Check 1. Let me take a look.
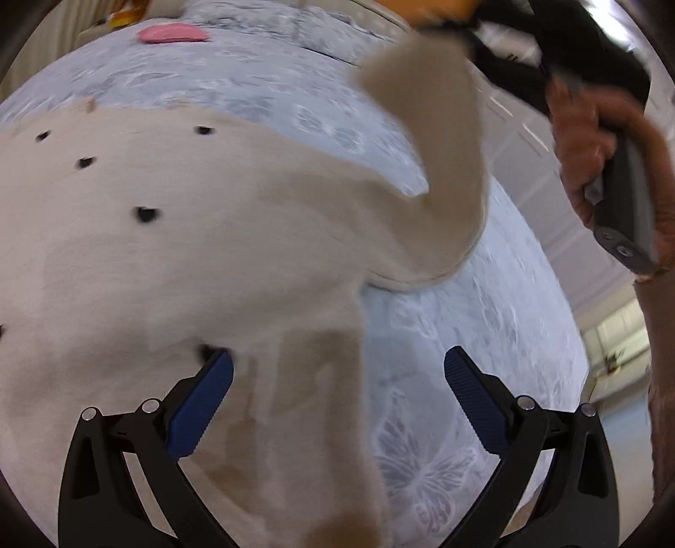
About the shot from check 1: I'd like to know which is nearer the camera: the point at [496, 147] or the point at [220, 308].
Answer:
The point at [220, 308].
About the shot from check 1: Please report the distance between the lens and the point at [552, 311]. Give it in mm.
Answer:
444 mm.
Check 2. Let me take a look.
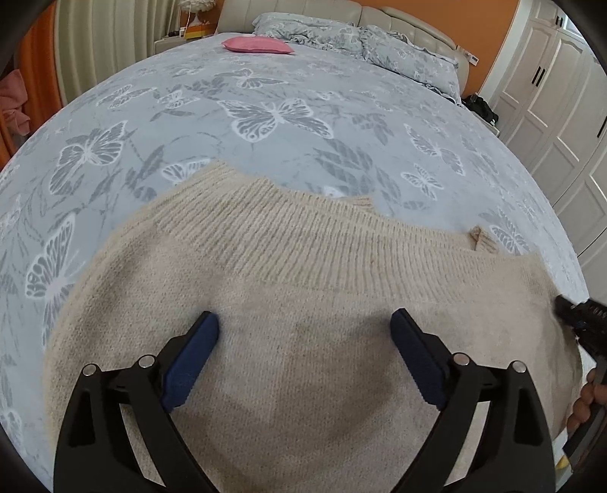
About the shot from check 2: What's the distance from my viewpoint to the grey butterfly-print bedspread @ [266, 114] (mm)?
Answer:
270 mm.
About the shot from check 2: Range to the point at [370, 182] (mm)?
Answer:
225 mm.
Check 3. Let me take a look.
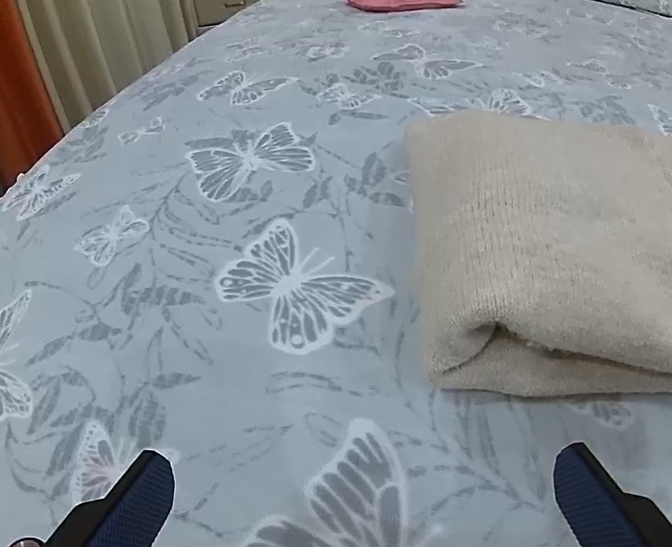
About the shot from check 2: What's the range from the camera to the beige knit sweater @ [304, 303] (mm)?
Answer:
118 mm.
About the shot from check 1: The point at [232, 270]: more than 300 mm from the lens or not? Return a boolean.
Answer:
False
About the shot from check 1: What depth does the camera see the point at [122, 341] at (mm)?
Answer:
103 mm.
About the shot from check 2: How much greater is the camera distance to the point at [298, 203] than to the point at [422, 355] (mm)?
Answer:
80 mm.
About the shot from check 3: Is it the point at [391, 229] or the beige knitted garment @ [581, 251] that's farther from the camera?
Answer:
The point at [391, 229].
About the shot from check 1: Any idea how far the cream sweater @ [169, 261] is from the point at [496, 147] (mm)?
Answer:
2016 mm.
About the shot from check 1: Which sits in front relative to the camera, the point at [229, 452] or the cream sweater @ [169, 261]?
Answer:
The point at [229, 452].
